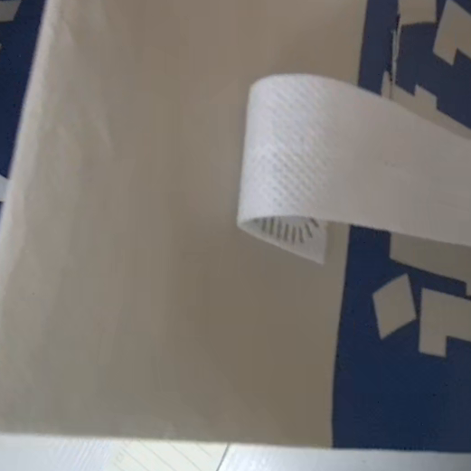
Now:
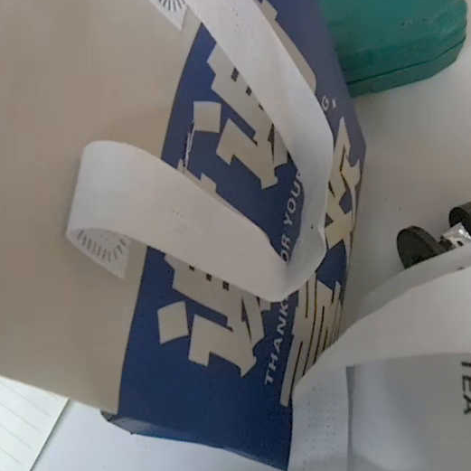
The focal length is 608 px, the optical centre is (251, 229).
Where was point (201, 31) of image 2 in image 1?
out of view
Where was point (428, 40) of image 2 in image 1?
out of view
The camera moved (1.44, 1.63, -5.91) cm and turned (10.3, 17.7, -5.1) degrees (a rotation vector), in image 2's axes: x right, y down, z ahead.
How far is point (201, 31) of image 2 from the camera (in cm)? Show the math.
Match in image 1: out of view, so can't triangulate
Depth ≈ 22.5 cm
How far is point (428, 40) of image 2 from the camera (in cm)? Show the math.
Match in image 1: out of view, so can't triangulate
Depth ≈ 39.5 cm
